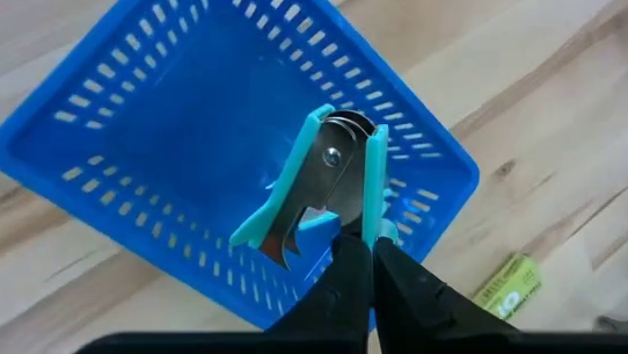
Estimate, in the real 3D scene, the distance from the blue tray at pixel (136, 114) to point (597, 193). (Unit: inches) Round it.
Answer: 14 inches.
From this vantage point, how far off is the blue tray at pixel (136, 114) in inches? Round it.
Answer: 8 inches.
From this vantage point, how far off is point (516, 276) in inches? Round it.
Answer: 11 inches.
Compute the depth difference, point (597, 193) minus point (141, 87). (Unit: inches) Round it.
Answer: 5 inches.
